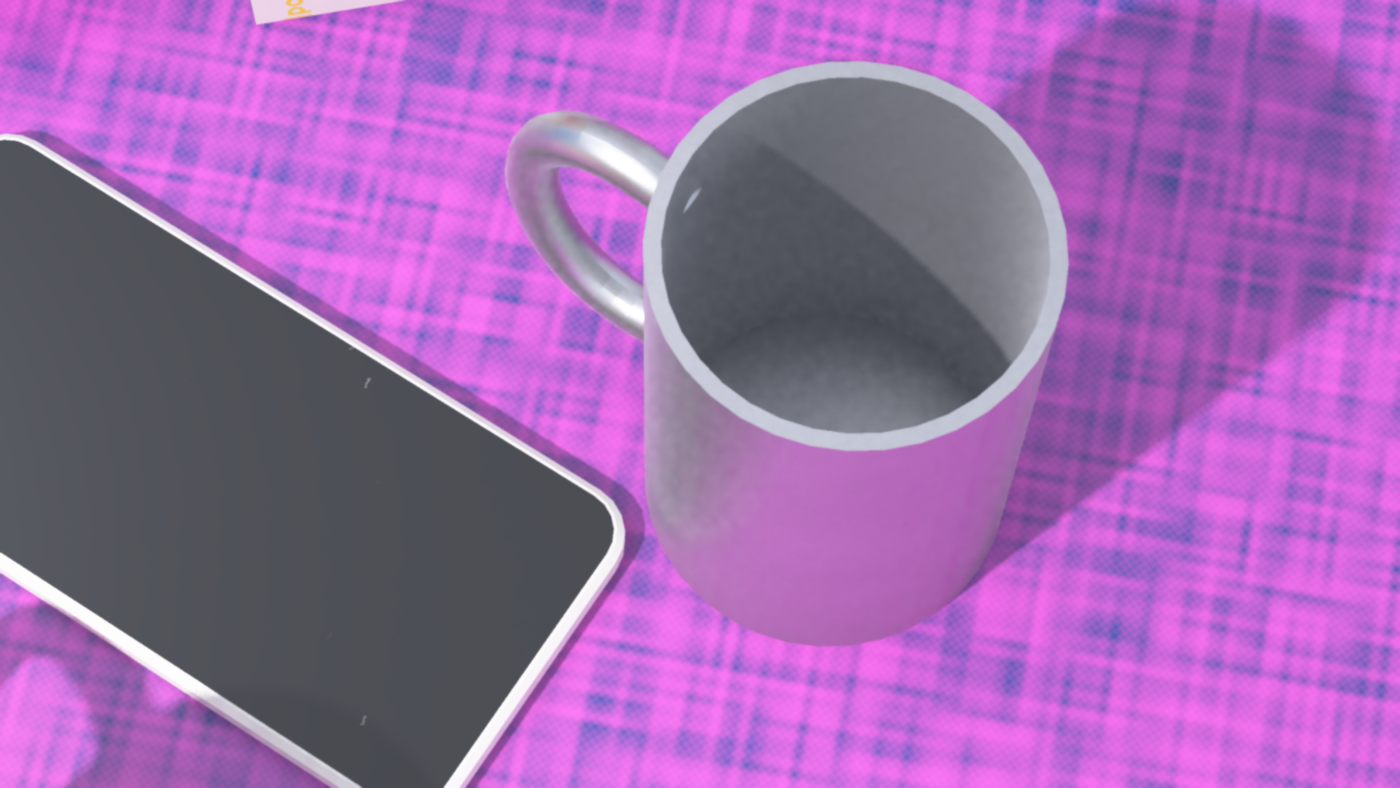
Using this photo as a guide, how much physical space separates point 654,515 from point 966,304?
0.073 m

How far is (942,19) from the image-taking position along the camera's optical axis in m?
0.706

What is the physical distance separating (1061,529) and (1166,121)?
0.092 meters

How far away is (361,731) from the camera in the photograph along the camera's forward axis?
2.099 feet

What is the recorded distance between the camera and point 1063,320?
681mm

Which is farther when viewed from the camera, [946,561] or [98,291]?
[98,291]

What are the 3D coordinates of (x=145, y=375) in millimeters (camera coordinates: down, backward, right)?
(-4, -665, -109)

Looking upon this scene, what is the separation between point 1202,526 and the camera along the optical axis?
666 mm

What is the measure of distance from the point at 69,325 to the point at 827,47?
0.165 m

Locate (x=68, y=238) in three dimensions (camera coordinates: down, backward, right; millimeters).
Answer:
(-31, -676, -126)

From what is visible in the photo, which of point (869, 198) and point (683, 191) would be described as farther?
point (869, 198)

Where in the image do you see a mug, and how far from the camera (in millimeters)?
[826,318], 676 millimeters

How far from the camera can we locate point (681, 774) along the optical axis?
25.43 inches

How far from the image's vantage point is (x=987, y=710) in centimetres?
65.1

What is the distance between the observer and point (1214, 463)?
670 millimetres

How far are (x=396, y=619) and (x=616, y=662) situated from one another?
0.043 meters

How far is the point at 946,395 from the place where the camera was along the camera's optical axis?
67.1 cm
